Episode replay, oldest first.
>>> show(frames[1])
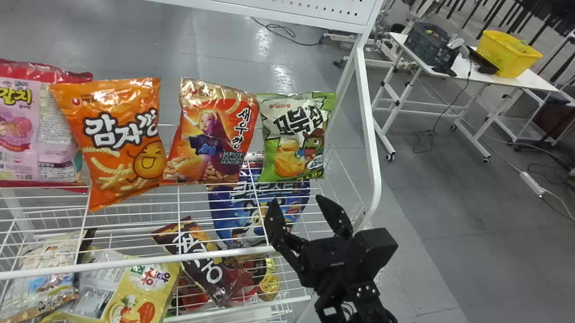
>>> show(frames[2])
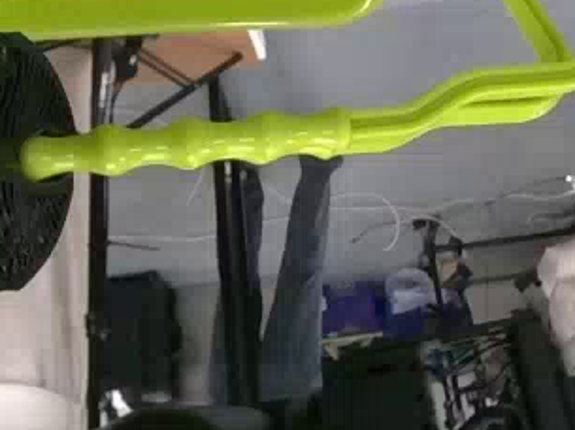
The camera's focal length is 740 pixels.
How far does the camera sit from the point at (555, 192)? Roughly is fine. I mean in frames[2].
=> 3.0 m.
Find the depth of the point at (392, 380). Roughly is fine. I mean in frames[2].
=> 0.3 m.
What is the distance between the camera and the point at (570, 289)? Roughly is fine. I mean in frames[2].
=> 3.0 m.
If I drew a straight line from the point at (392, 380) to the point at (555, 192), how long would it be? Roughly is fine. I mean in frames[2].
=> 2.9 m.
